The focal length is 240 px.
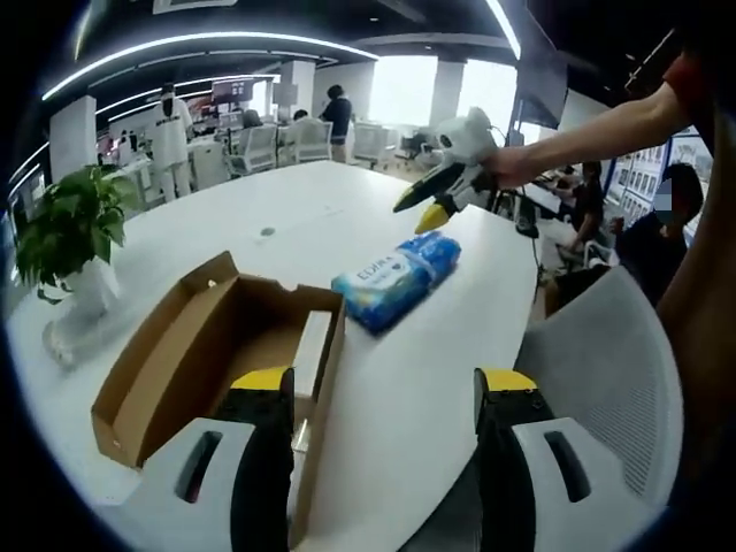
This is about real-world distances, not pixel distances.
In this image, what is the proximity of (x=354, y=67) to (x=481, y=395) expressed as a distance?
6.59 m

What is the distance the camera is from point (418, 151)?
4311 mm

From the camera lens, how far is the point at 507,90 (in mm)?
3299

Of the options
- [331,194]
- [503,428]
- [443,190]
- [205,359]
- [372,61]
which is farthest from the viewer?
[372,61]

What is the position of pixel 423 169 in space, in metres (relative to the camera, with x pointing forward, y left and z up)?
(4.245, -0.840, 1.820)

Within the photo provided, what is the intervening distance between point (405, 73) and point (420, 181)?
558.4 centimetres

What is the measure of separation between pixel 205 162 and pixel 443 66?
15.654 ft

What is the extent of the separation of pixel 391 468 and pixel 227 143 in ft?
11.47

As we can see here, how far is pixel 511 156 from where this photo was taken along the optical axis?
0.29m

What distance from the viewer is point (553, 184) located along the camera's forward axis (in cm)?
174.2

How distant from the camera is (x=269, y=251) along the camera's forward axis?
494 millimetres

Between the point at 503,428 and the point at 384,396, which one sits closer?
the point at 503,428

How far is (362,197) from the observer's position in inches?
31.98

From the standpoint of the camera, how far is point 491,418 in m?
0.07

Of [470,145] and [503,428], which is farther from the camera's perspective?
[470,145]

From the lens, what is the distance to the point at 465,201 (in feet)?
1.01

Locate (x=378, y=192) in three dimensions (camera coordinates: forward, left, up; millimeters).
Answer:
(873, -1, 276)
